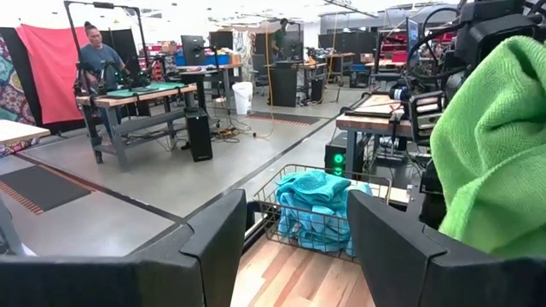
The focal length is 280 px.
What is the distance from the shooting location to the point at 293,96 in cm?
583.0

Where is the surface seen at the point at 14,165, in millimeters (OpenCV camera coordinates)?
(-3471, 134, 3656)

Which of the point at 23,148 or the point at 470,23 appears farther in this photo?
the point at 23,148

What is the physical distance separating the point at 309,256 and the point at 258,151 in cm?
318.7

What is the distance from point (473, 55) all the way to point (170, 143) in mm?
4247

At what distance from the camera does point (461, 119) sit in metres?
0.209

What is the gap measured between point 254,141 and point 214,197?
1636mm

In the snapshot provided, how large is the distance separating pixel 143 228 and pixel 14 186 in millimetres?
2050

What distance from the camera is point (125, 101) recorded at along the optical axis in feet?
10.288

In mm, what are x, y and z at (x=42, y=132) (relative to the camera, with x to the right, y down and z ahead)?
(-1654, -166, 1946)

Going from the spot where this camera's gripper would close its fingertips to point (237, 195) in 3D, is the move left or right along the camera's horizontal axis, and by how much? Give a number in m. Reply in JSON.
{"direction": "left", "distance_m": 0.023}

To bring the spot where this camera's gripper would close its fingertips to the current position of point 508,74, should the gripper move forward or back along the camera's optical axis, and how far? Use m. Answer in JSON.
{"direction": "forward", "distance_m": 0.081}

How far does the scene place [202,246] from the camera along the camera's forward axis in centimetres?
6.3

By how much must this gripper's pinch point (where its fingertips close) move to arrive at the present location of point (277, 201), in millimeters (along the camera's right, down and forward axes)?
(-3, 91, 554)

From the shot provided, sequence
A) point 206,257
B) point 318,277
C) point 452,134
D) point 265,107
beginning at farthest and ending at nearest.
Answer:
point 265,107
point 318,277
point 452,134
point 206,257

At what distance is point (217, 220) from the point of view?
0.252 ft

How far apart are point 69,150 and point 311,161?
3.640 metres

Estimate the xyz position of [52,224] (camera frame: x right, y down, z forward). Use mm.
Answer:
(-1903, 590, 2341)

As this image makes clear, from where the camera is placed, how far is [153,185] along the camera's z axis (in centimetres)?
297.6

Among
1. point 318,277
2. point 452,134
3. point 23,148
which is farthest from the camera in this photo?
point 23,148

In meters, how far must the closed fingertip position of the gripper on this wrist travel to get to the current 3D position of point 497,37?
0.312

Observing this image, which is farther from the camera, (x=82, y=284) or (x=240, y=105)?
(x=240, y=105)

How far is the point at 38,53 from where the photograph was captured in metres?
4.136

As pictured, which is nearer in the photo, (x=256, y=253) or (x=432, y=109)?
(x=432, y=109)

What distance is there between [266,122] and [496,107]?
492.0 centimetres

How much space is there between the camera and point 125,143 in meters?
3.459

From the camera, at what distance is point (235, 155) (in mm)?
3686
